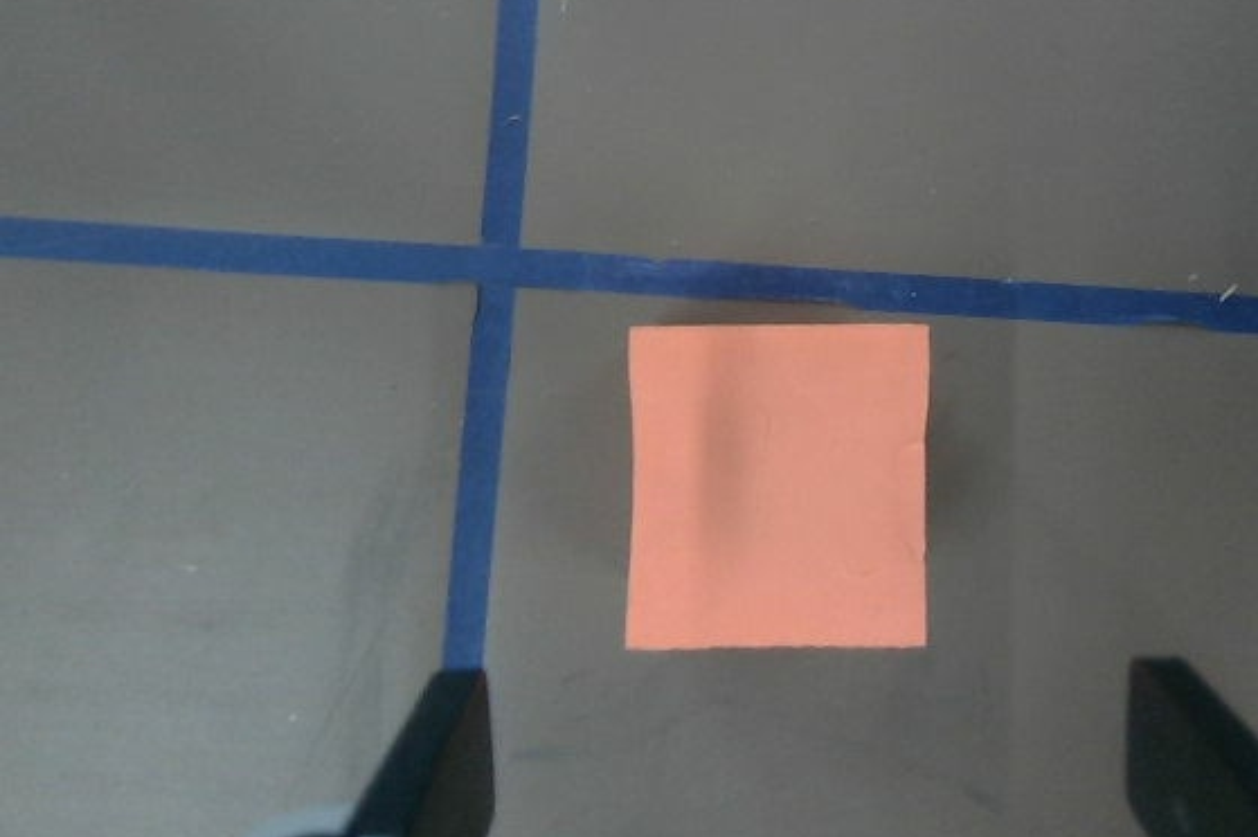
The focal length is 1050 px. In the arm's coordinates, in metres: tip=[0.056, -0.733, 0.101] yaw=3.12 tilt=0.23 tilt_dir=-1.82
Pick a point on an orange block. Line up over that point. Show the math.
Orange block: pixel (777, 523)
Going straight down, the gripper lands at: (779, 638)
Gap right in the image ≈ 0.001 m
Gap up in the image ≈ 0.022 m
Image right, in the arm's axes = (cos(yaw), sin(yaw)) = (cos(3.12), sin(3.12)) = (-1.000, 0.022)
Image up, in the arm's axes = (-sin(yaw), cos(yaw)) = (-0.022, -1.000)
Move = gap right * image right + gap up * image up = 0.001 * (-1.000, 0.022) + 0.022 * (-0.022, -1.000) = (-0.001, -0.022) m
New position = tip + move = (0.056, -0.733) + (-0.001, -0.022) = (0.055, -0.755) m
Distance to move = sqrt((-0.001)^2 + (-0.022)^2) = 0.022 m
Lined up before moving (within 0.02 m)? 0.022 >= 0.02, so no
